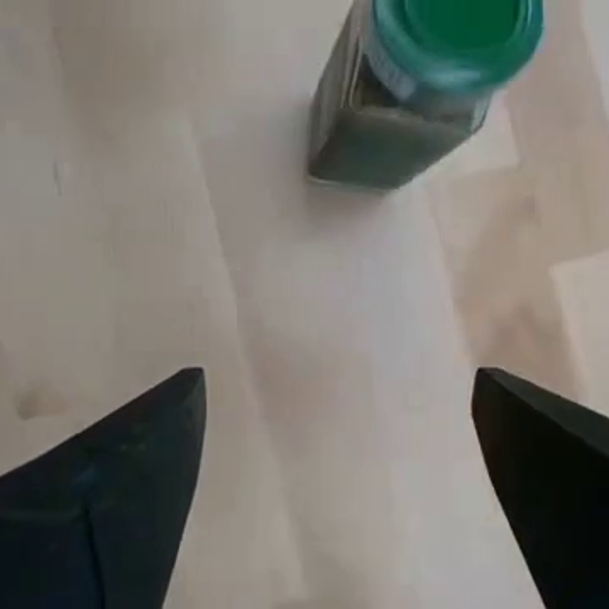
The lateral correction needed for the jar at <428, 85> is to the right.
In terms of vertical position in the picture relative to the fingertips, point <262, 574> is further down.
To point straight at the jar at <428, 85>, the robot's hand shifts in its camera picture up.
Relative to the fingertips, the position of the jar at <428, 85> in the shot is higher.
